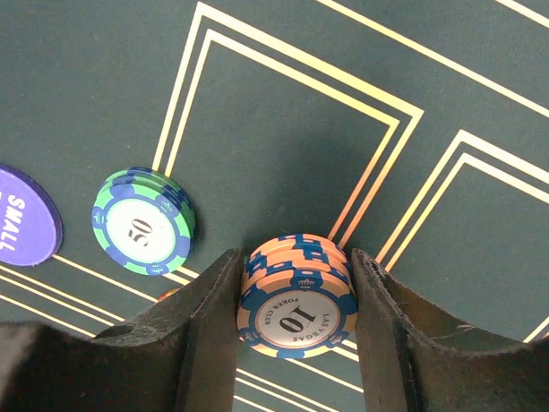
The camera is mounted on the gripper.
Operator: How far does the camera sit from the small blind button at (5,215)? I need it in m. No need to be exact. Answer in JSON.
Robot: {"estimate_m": 0.17}
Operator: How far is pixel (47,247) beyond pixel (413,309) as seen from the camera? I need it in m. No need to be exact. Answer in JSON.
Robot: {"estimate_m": 0.09}
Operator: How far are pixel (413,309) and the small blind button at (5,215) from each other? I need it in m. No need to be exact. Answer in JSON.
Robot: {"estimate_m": 0.17}
